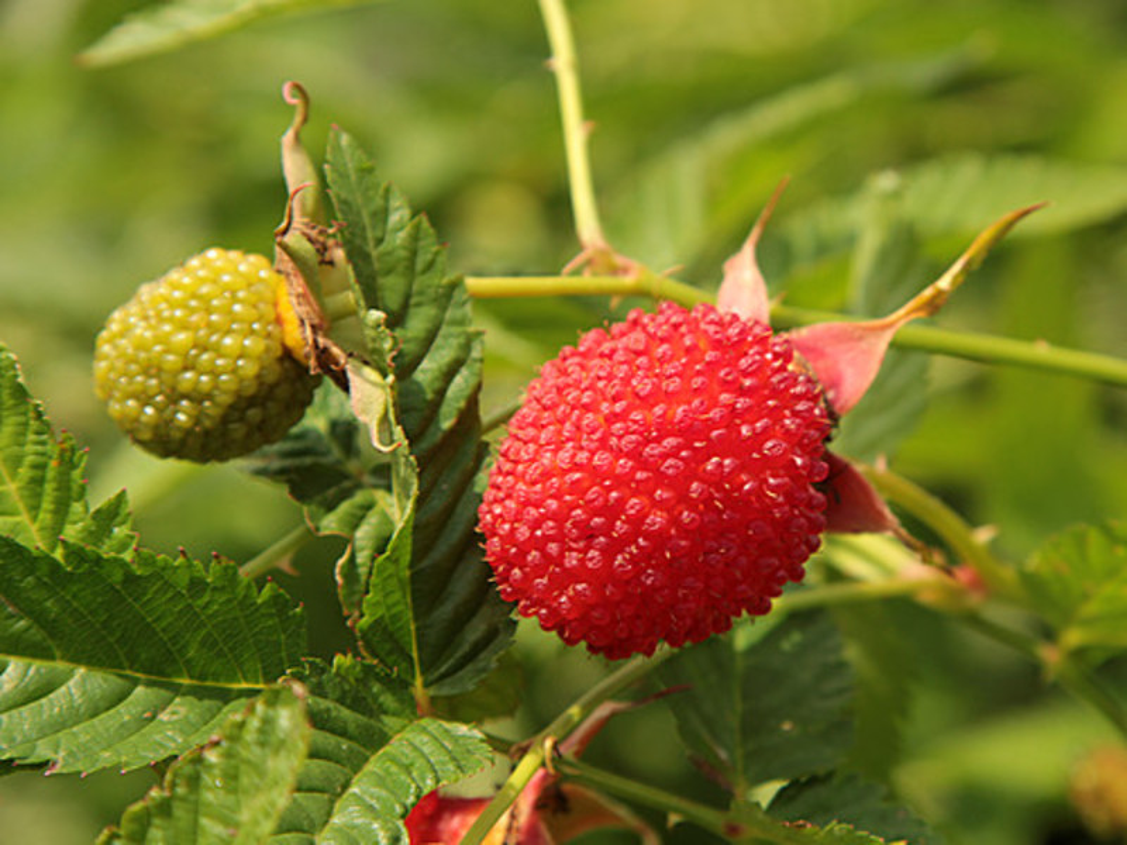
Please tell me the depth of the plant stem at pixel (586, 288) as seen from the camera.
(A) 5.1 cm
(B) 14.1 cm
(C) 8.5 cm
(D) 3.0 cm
(B)
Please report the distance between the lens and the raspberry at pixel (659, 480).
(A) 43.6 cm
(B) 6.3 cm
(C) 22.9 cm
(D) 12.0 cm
(D)
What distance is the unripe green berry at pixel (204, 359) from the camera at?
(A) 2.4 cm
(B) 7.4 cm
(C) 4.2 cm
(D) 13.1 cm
(D)
